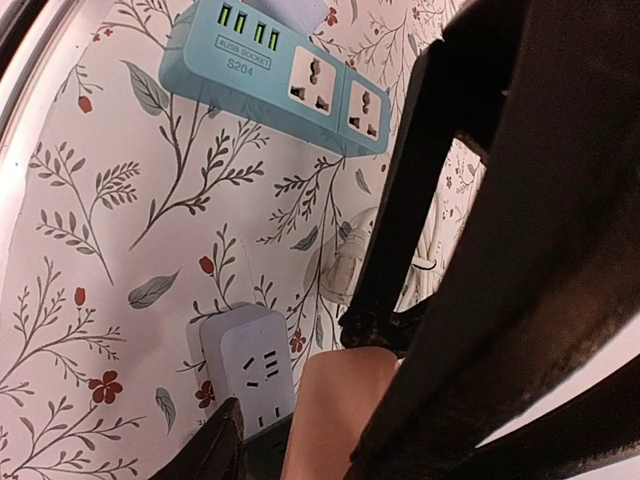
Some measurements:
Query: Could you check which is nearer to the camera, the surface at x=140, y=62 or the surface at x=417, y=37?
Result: the surface at x=140, y=62
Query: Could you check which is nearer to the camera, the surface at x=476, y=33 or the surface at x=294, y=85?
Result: the surface at x=476, y=33
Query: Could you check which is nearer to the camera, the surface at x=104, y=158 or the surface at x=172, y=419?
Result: the surface at x=104, y=158
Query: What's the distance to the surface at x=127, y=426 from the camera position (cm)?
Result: roughly 14 cm
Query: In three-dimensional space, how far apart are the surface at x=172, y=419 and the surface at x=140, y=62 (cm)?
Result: roughly 19 cm
